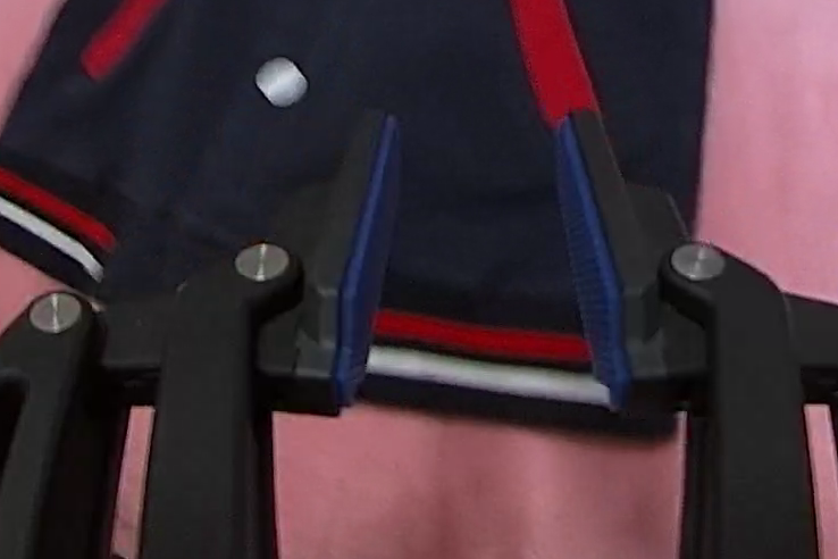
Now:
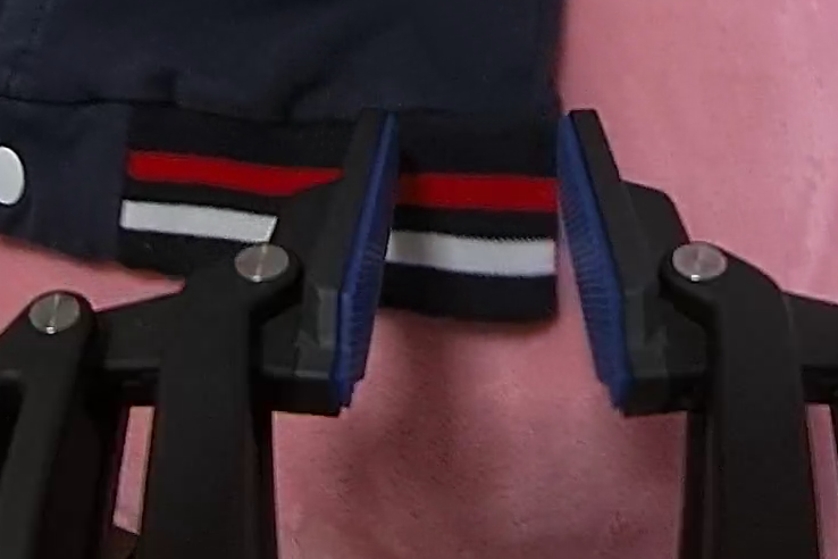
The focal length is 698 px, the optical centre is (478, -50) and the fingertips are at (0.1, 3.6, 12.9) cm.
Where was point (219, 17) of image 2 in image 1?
[430, 212]
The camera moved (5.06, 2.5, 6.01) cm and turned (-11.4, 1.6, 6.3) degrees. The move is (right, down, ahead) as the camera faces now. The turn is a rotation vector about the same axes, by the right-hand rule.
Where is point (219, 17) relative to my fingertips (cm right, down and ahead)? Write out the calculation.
Same point in image 1: (430, 212)
Lens distortion: small
With the camera's turn undone = (430, 212) rotated by (11.4, -1.6, -6.3) degrees = (434, 68)
Shift in x = 434 - 219 = 215 px
Pixels from centre = 434 - 478 = -44 px
Depth = (focal length × move right - pixels from centre × move ahead) / shift = (698 × 5.06 - (-44) × 6.01) / 215 = (3531.88 - (-264.44)) / 215 = 3796.32 / 215 = 17.7 cm
Right of the camera ≈ -6.9 cm
Down from the camera ≈ 1.8 cm
From the fingertips = (right, down, depth) - fingertips = (-6.9, 1.8, 17.7) - (0.1, 3.6, 12.9) = (-7.0, -1.8, 4.8) cm
Between the fingers? no
